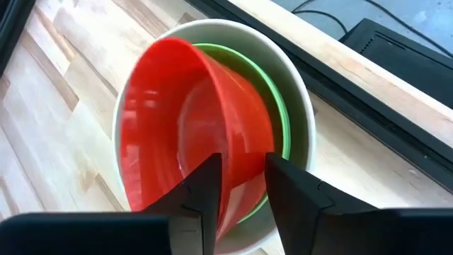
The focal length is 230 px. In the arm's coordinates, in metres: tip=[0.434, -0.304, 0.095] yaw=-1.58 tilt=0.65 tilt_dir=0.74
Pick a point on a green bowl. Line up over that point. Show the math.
Green bowl: at (281, 117)
Going straight down, the gripper lands at: (248, 166)
Gap right in the image ≈ 0.010 m
Gap up in the image ≈ 0.026 m
Image right, in the arm's axes = (cos(yaw), sin(yaw)) = (cos(-1.58), sin(-1.58)) = (-0.009, -1.000)
Image up, in the arm's axes = (-sin(yaw), cos(yaw)) = (1.000, -0.009)
Move = gap right × image right + gap up × image up = 0.010 × (-0.009, -1.000) + 0.026 × (1.000, -0.009) = (0.026, -0.010) m
New position = tip + move = (0.434, -0.304) + (0.026, -0.010) = (0.460, -0.314) m
Length of the move = √(0.026² + (-0.010)²) = 0.028 m
Already lined up (within 0.02 m)? 0.028 ≥ 0.02, so no
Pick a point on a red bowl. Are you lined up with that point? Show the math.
Red bowl: at (185, 120)
Going straight down, the gripper lands at: (248, 166)
Gap right in the image ≈ -0.065 m
Gap up in the image ≈ 0.029 m
Image right, in the arm's axes = (cos(yaw), sin(yaw)) = (cos(-1.58), sin(-1.58)) = (-0.009, -1.000)
Image up, in the arm's axes = (-sin(yaw), cos(yaw)) = (1.000, -0.009)
Move = gap right × image right + gap up × image up = -0.065 × (-0.009, -1.000) + 0.029 × (1.000, -0.009) = (0.030, 0.065) m
New position = tip + move = (0.434, -0.304) + (0.030, 0.065) = (0.464, -0.239) m
Length of the move = √(0.030² + 0.065²) = 0.072 m
Lined up (within 0.02 m)? 0.072 ≥ 0.02, so no
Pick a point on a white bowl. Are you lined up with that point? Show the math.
White bowl: at (301, 106)
Going straight down, the gripper lands at: (248, 166)
Gap right in the image ≈ 0.022 m
Gap up in the image ≈ 0.030 m
Image right, in the arm's axes = (cos(yaw), sin(yaw)) = (cos(-1.58), sin(-1.58)) = (-0.009, -1.000)
Image up, in the arm's axes = (-sin(yaw), cos(yaw)) = (1.000, -0.009)
Move = gap right × image right + gap up × image up = 0.022 × (-0.009, -1.000) + 0.030 × (1.000, -0.009) = (0.030, -0.022) m
New position = tip + move = (0.434, -0.304) + (0.030, -0.022) = (0.464, -0.326) m
Length of the move = √(0.030² + (-0.022)²) = 0.037 m
Lined up (within 0.02 m)? 0.037 ≥ 0.02, so no
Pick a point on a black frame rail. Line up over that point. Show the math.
Black frame rail: at (362, 105)
Going straight down, the gripper lands at: (248, 166)
Gap right in the image ≈ 0.053 m
Gap up in the image ≈ 0.038 m
Image right, in the arm's axes = (cos(yaw), sin(yaw)) = (cos(-1.58), sin(-1.58)) = (-0.009, -1.000)
Image up, in the arm's axes = (-sin(yaw), cos(yaw)) = (1.000, -0.009)
Move = gap right × image right + gap up × image up = 0.053 × (-0.009, -1.000) + 0.038 × (1.000, -0.009) = (0.038, -0.053) m
New position = tip + move = (0.434, -0.304) + (0.038, -0.053) = (0.472, -0.357) m
Length of the move = √(0.038² + (-0.053)²) = 0.065 m
Already lined up (within 0.02 m)? 0.065 ≥ 0.02, so no
